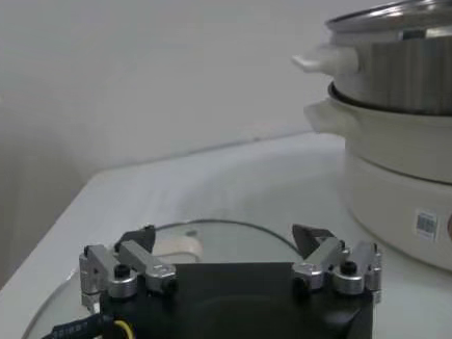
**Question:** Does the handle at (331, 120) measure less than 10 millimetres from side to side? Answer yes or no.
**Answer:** no

